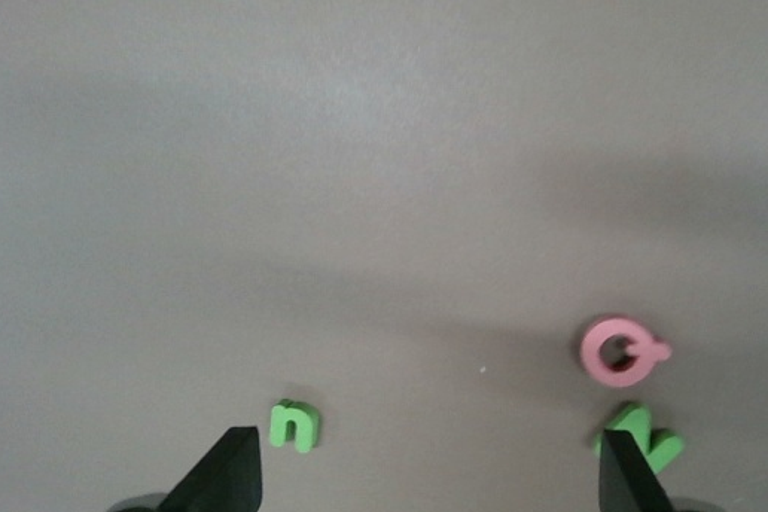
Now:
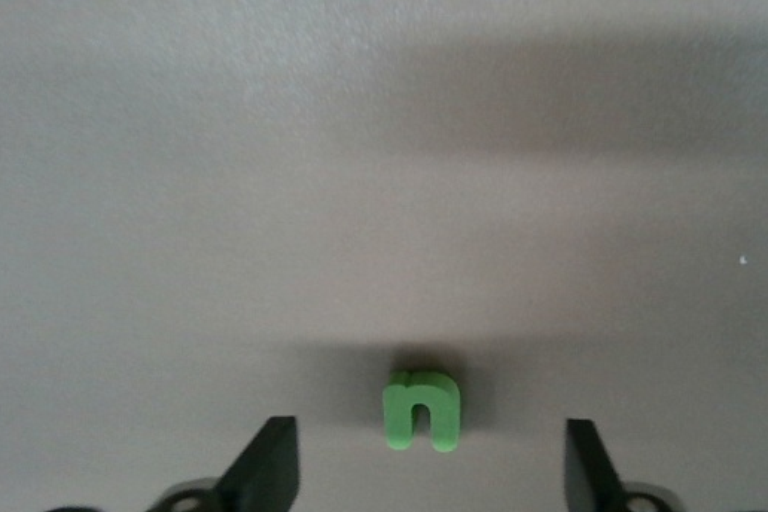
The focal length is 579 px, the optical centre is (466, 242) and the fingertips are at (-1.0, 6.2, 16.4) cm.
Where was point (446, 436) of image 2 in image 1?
[304, 443]
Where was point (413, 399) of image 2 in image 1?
[288, 416]
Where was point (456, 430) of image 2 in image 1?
[310, 441]
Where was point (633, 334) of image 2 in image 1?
[419, 400]
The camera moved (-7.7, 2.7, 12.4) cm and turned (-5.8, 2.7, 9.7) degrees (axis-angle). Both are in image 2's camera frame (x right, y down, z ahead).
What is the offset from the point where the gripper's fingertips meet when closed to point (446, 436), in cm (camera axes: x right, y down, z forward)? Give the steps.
Match in image 1: (304, 443)
Lens distortion: small
Without the rotation = (304, 443) rotated by (5.8, -2.7, -9.7) degrees = (311, 408)
Disparity in x = 311 - 446 = -135 px
Pixels from centre = 311 - 466 = -155 px
Depth = (focal length * move right - pixels from centre * move ahead) / disparity = (579 * (-7.7) - (-155) * 12.4) / (-135) = (-4458.3 - (-1922)) / (-135) = -2536.3 / (-135) = 18.8 cm
Right of the camera = (x - centre x) * depth / focal length = (446 - 466) * 18.8 / 579 = -0.6 cm
Down from the camera = (y - centre y) * depth / focal length = (436 - 242) * 18.8 / 579 = 6.3 cm
Offset = (right, down, depth) - fingertips = (-0.6, 6.3, 18.8) - (-1.0, 6.2, 16.4) = (0.4, 0.1, 2.4) cm
Is that point where the fingertips would close? no
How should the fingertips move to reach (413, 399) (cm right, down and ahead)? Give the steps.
Match in image 1: (288, 416)
Lens distortion: small
Without the rotation = (288, 416) rotated by (5.8, -2.7, -9.7) degrees = (290, 385)
Disparity in x = 290 - 413 = -123 px
Pixels from centre = 290 - 466 = -176 px
Depth = (focal length * move right - pixels from centre * move ahead) / disparity = (579 * (-7.7) - (-176) * 12.4) / (-123) = (-4458.3 - (-2182.4)) / (-123) = -2275.9 / (-123) = 18.5 cm
Right of the camera = (x - centre x) * depth / focal length = (413 - 466) * 18.5 / 579 = -1.7 cm
Down from the camera = (y - centre y) * depth / focal length = (399 - 242) * 18.5 / 579 = 5.0 cm
Offset = (right, down, depth) - fingertips = (-1.7, 5.0, 18.5) - (-1.0, 6.2, 16.4) = (-0.7, -1.2, 2.1) cm
Is that point where the fingertips would close? no
